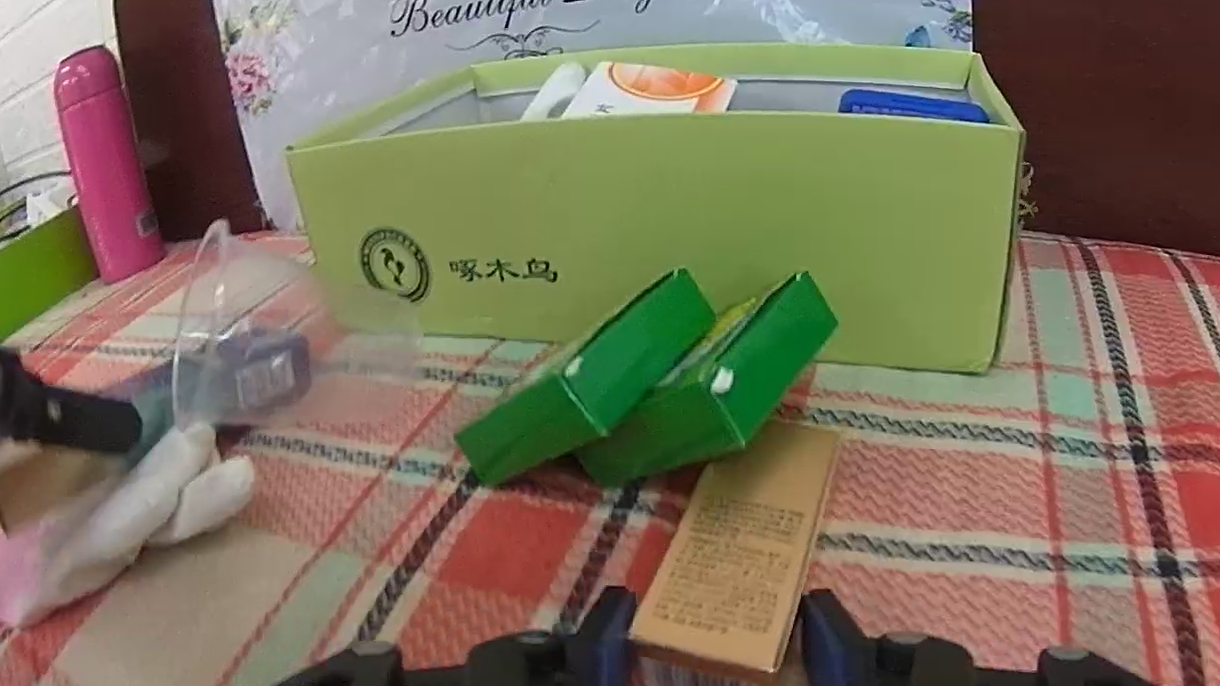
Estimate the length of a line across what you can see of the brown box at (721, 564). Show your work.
Actual size ~ 2.7 cm
Edge pixels: (666, 551), (800, 583)
Size in the image = sqrt((800 - 666)**2 + (583 - 551)**2) = 138 px
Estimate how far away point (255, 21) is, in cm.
37.8
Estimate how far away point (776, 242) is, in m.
0.235
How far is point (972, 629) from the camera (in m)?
0.166
